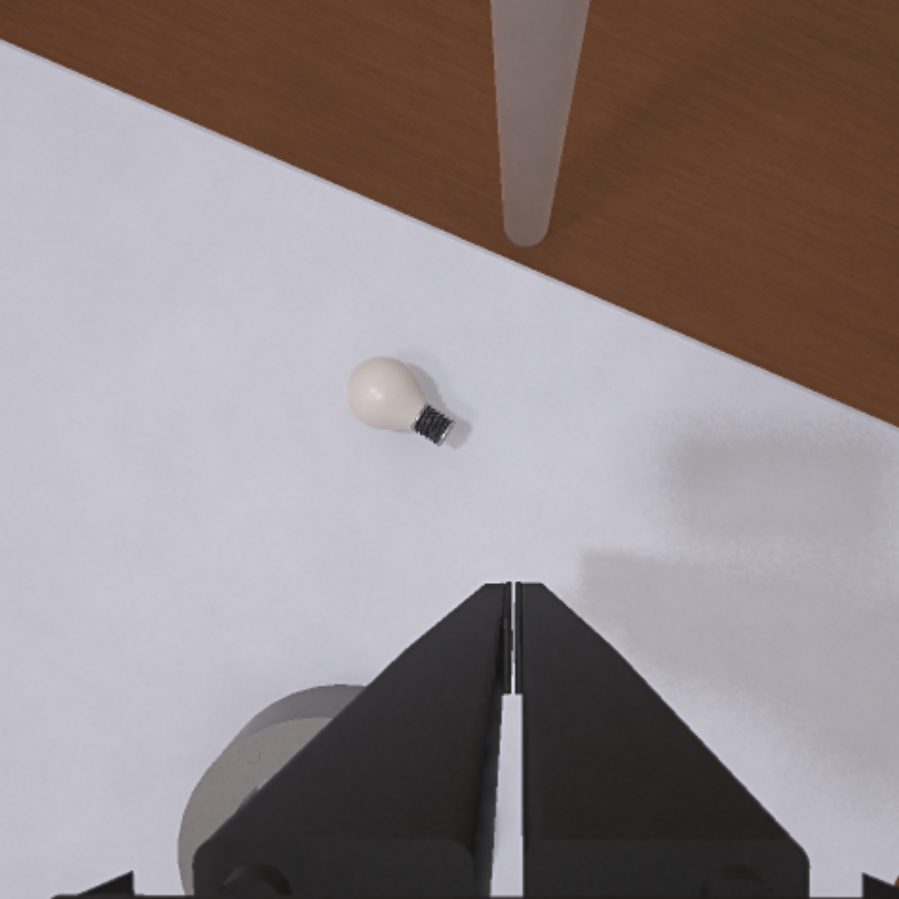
Q: Within 3 centimetres, is the end effector aimed at the bulb? Reply YES or NO.
A: NO.
Q: I'm trying to aim at the point at [282, 738] — tell me the sideways and up/down shift. Report lengths in centimetres.
A: left 8.5, down 6.9
Q: How far is the point at [94, 726] from where the fingertips are in centimetres? Leave out the unit.
A: 20.9
Q: How far must I push the gripper forward so the fingertips line up with the bulb in centimetres? Leave out the unit.
A: 5.9
Q: how far do the fingers have to go forward to get to the point at [282, 738]
Report lengths in centimetres. Leave out the unit.
A: 6.2
